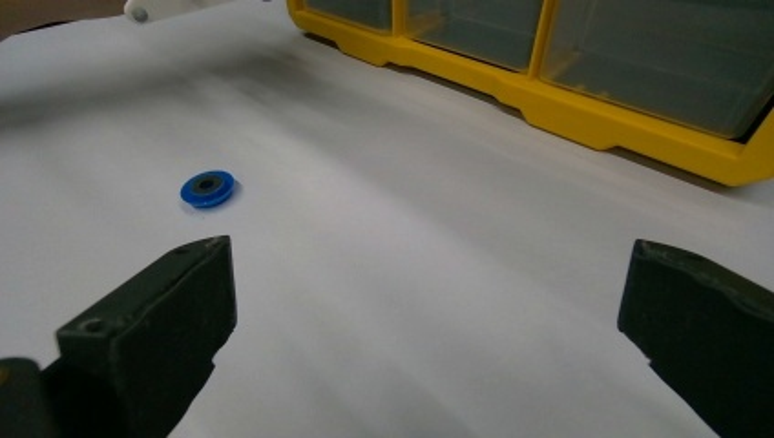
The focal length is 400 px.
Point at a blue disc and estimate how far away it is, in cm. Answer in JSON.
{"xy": [209, 188], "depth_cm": 22.3}
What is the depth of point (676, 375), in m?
0.077
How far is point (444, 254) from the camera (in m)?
0.189
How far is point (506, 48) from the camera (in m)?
0.264
